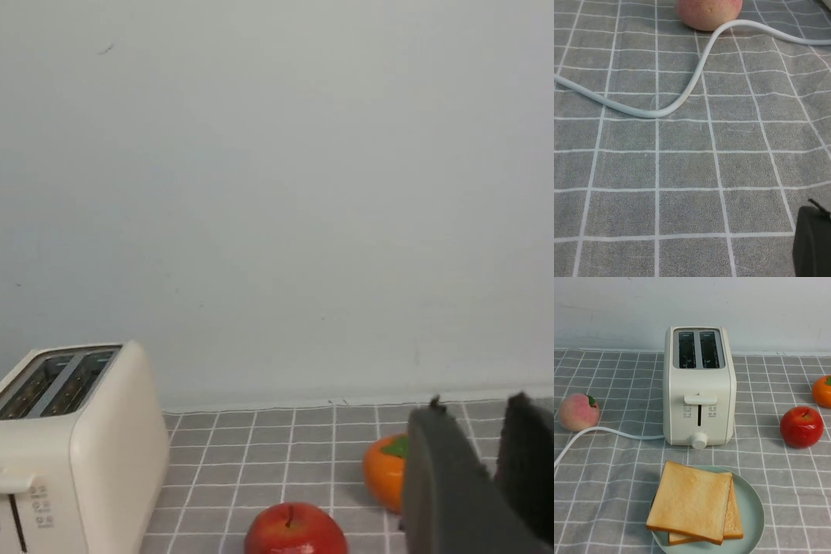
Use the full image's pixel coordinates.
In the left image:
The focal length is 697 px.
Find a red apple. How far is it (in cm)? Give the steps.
Position in the image: (293, 530)
Endpoints: (249, 528), (340, 528)
Apparent span = 340 - 249 = 91 px
True span: about 6.7 cm
Distance from the camera = focal length * true span / apparent span = 697 * 6.7 / 91 = 51.3 cm
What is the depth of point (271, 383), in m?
0.829
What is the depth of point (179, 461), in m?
0.750
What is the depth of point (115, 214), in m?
0.796
